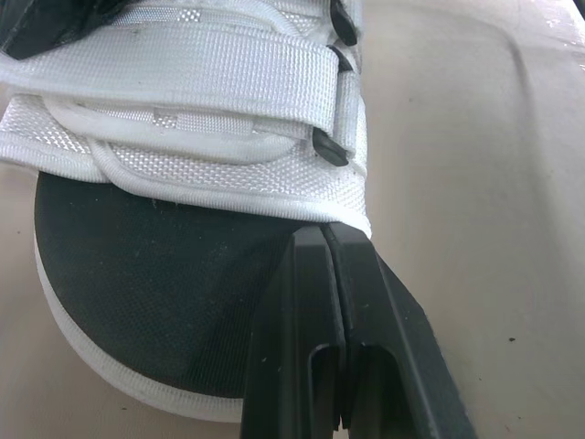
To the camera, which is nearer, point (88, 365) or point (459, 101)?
point (88, 365)

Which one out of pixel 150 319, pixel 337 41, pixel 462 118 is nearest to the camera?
pixel 150 319

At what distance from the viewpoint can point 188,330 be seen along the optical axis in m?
0.08

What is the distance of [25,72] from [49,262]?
0.171 feet

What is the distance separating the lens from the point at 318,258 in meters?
0.07

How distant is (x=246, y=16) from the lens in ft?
0.33

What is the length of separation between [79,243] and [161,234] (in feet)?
0.07

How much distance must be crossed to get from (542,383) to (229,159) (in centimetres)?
11.5

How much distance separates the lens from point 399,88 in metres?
0.20

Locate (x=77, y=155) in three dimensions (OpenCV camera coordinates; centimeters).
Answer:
(-6.1, -1.8, 10.0)

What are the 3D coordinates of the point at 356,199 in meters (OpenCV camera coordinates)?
(0.018, -0.006, 0.103)

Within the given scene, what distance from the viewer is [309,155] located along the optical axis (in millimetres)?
98

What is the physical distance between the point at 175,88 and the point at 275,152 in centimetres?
3.1

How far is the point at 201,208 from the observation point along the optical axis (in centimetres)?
9.7

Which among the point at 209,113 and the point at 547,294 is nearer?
the point at 209,113

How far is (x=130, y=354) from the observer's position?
0.08 m

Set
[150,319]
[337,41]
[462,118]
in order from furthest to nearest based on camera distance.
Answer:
[462,118] → [337,41] → [150,319]

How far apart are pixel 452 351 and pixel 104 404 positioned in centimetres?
10.0

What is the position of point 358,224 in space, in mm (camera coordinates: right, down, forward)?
(18, 1, 101)

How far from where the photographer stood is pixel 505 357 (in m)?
0.11

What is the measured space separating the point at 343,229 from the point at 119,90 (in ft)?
0.23

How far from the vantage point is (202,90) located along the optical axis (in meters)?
0.09
